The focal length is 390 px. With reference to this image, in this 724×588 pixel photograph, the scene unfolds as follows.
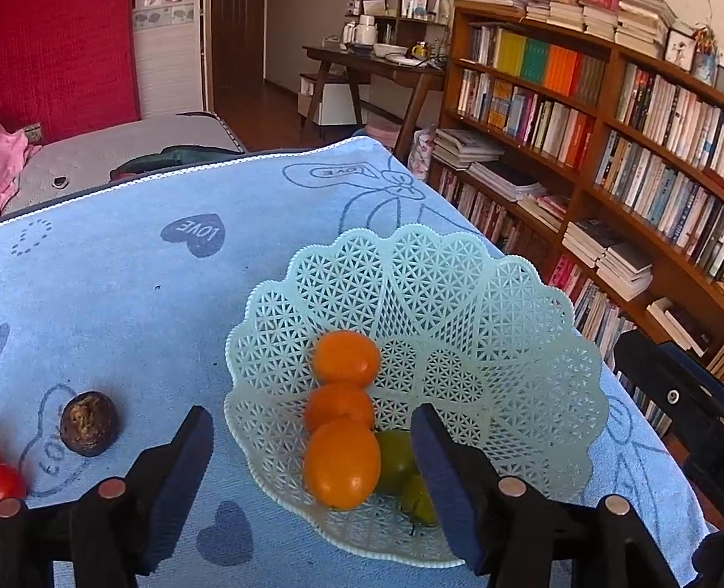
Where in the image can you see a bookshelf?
(627, 137)

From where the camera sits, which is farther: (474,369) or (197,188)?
(197,188)

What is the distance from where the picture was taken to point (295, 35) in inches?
136.49

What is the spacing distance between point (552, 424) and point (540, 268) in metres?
1.41

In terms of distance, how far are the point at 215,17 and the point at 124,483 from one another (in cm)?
551.7

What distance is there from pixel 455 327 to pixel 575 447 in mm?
125

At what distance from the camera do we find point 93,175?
117.0 cm

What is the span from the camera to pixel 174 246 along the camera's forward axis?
323 millimetres

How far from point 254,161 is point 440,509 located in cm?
47.8

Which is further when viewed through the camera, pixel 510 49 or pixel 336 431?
pixel 510 49

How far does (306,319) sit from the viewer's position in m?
0.25

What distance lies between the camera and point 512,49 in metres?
1.30

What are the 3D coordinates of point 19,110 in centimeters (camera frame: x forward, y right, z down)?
(168.4, -238.7, -140.0)

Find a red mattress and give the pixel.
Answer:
(32, 24)

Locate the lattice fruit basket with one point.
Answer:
(472,299)

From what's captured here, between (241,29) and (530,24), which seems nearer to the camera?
(530,24)

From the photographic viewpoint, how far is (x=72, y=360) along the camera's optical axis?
21.6cm

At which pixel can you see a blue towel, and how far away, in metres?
(115, 299), 0.265 metres

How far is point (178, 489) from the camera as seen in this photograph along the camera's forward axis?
7.5 cm

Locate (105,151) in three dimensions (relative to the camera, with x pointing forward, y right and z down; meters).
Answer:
(1.380, -1.139, -0.676)

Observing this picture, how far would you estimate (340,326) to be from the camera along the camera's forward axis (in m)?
0.26
